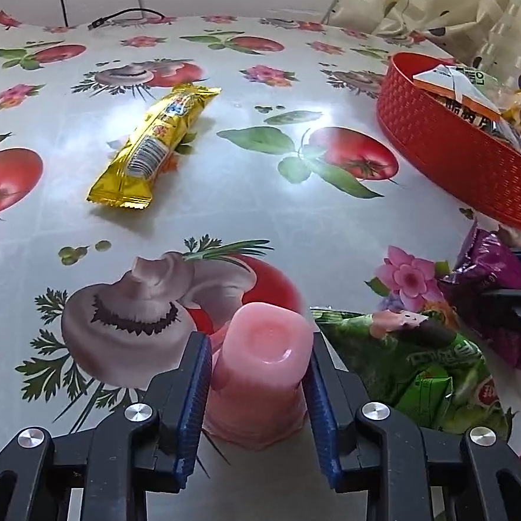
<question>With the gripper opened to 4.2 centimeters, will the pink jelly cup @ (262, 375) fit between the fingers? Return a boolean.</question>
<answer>True</answer>
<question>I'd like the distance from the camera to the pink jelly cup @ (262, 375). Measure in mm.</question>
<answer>95 millimeters.</answer>
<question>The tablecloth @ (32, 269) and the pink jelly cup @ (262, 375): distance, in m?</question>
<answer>0.12 meters.</answer>
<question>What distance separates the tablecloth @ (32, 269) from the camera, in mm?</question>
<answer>146 millimeters.</answer>
